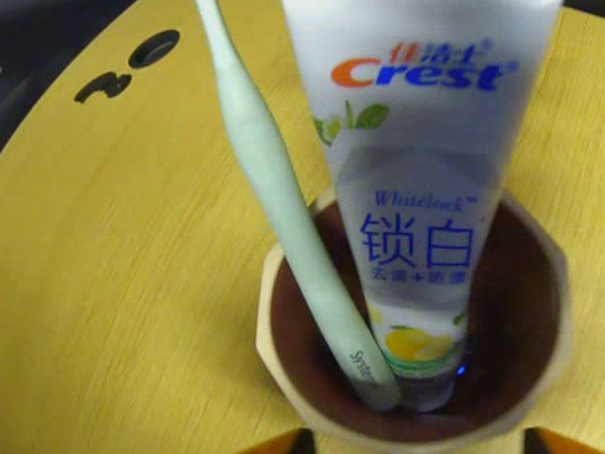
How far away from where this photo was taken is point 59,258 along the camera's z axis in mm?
289

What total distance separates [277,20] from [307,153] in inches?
6.19

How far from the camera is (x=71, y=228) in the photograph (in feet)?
0.967

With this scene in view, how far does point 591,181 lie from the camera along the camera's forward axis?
0.186 metres

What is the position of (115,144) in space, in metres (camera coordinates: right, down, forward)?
(-0.152, -0.073, 0.312)

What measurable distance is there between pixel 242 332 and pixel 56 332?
15.9 cm

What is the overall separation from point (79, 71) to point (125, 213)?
9.81 inches

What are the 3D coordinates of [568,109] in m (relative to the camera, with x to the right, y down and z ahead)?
(0.148, -0.081, 0.205)

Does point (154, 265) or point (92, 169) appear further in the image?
point (92, 169)

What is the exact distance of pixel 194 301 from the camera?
0.234 metres

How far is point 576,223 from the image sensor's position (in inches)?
7.11

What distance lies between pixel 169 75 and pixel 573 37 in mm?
307

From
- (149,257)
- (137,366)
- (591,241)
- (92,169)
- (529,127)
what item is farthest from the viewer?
(92,169)

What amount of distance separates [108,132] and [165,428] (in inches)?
9.87

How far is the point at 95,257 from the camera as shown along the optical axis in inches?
10.78

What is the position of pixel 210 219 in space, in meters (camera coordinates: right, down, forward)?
(-0.055, -0.006, 0.251)

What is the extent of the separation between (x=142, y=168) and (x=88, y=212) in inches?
2.26

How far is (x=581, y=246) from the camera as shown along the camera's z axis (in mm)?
175

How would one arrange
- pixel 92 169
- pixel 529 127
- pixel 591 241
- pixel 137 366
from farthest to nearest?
pixel 92 169
pixel 137 366
pixel 529 127
pixel 591 241

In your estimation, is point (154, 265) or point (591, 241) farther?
point (154, 265)

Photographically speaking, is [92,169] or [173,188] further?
[92,169]

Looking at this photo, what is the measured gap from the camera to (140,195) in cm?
27.9

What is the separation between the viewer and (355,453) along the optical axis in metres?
0.175
